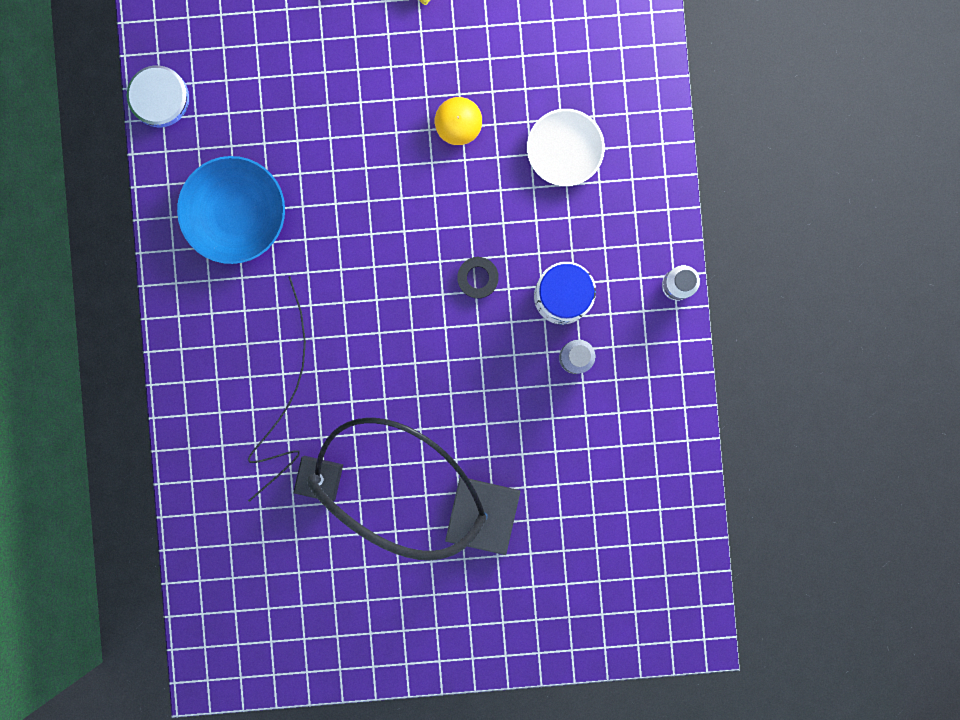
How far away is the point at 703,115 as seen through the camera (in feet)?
11.054

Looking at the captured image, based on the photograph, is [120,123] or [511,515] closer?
[511,515]

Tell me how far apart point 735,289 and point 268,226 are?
108.5 centimetres

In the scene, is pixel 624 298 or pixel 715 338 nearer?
pixel 624 298

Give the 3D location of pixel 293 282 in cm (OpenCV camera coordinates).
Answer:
(-26.9, -11.2, 262.1)

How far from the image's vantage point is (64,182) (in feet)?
11.040

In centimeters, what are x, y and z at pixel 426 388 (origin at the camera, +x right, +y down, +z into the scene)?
(-7.7, 4.1, 261.8)

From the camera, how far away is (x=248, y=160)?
2.573 m

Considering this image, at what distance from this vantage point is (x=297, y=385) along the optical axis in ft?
8.580

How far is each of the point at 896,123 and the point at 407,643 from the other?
1.435 meters

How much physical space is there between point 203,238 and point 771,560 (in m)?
1.318

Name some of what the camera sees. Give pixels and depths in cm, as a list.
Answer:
- bowl (565, 147): 262.0 cm
- jar (564, 293): 247.6 cm

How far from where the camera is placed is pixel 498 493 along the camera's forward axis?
2.580 meters

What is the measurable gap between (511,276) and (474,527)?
37.0 centimetres

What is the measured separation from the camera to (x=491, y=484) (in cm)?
259.0

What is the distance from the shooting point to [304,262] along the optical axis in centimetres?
262.1

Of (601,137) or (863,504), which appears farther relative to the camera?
(863,504)

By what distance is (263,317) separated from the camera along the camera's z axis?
2620 millimetres
